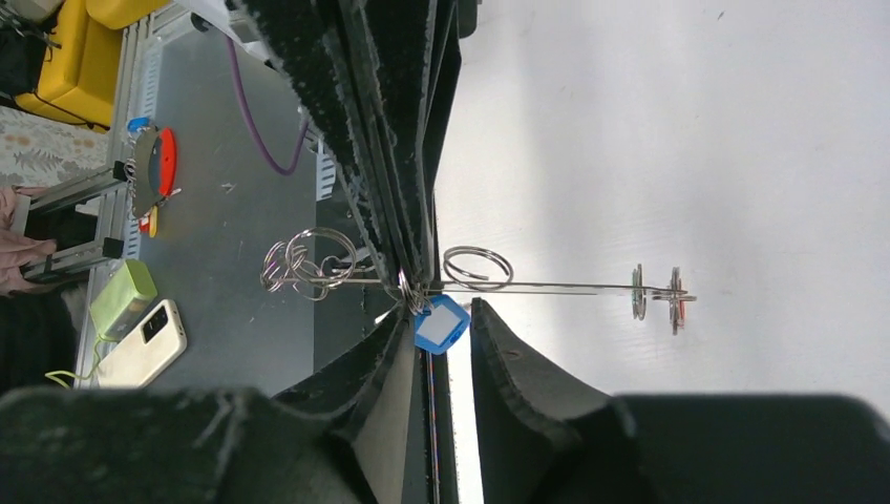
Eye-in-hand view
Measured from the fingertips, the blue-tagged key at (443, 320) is 1.4 cm away.
